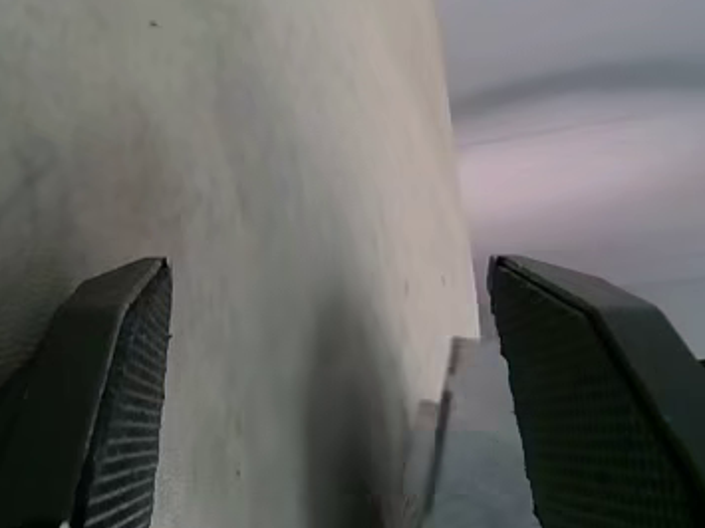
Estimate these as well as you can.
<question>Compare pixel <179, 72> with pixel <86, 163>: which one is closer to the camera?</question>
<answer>Pixel <86, 163>.</answer>
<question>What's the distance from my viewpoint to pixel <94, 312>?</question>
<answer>~0.080 meters.</answer>
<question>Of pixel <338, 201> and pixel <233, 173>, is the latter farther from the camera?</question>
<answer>No.</answer>
